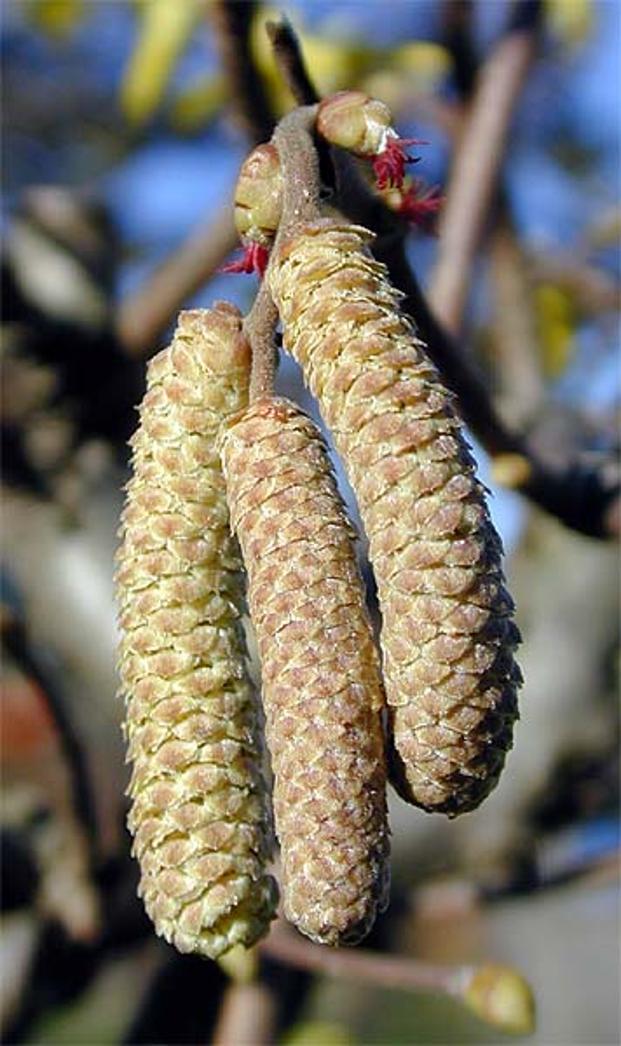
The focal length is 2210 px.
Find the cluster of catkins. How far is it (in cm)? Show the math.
Location: (306, 588)
Endpoints: (250, 944), (334, 100)
Span in the image = sqrt((334 - 250)^2 + (944 - 100)^2) = 848 px
Actual span ≈ 5.9 cm
Depth = focal length * actual span / span in the image = 2210 * 5.9 / 848 = 15.4 cm
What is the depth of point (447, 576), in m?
0.149
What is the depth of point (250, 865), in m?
0.158
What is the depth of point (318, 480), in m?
0.156
